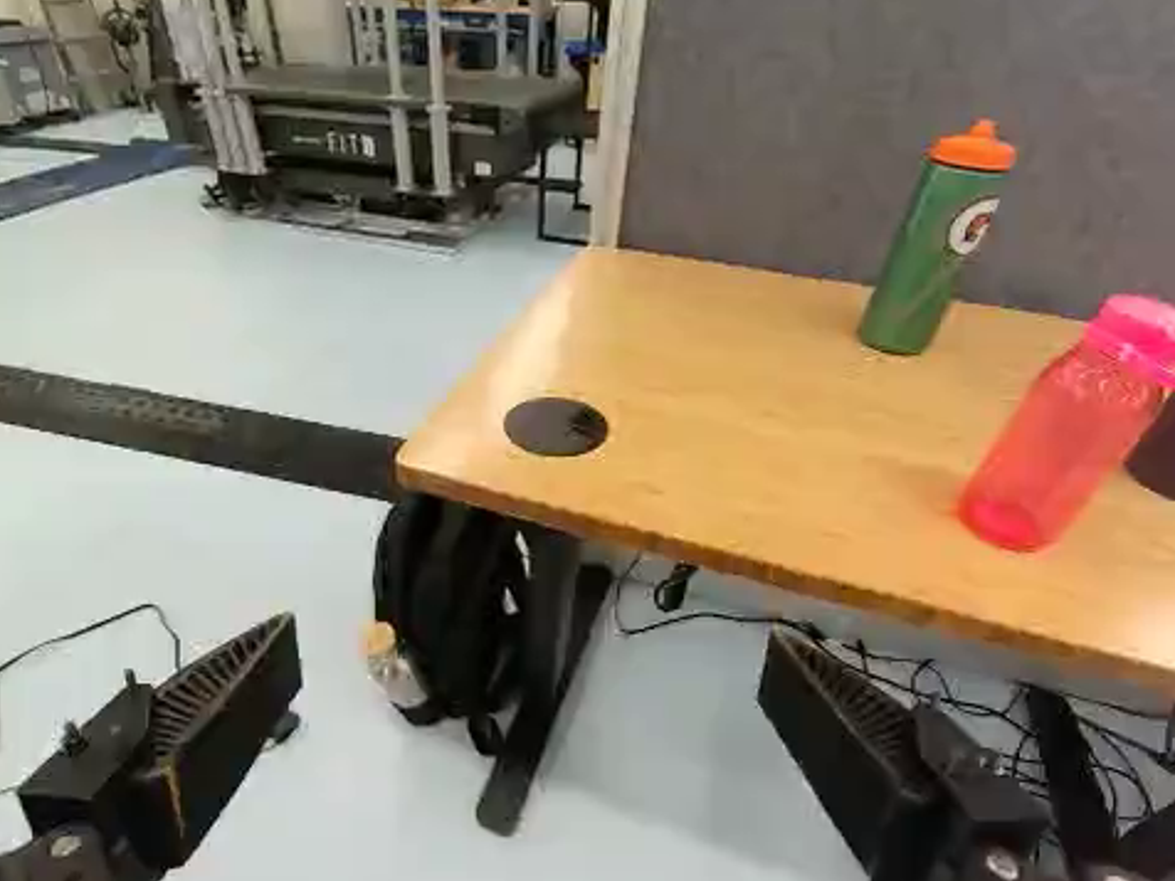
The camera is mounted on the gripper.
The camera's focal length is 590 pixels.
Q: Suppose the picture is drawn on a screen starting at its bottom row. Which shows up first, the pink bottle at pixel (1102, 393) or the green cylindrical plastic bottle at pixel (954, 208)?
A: the pink bottle
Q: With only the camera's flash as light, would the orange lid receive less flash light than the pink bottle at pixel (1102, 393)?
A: yes
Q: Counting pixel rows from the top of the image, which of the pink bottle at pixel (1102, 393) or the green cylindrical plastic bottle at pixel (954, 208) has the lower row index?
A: the green cylindrical plastic bottle
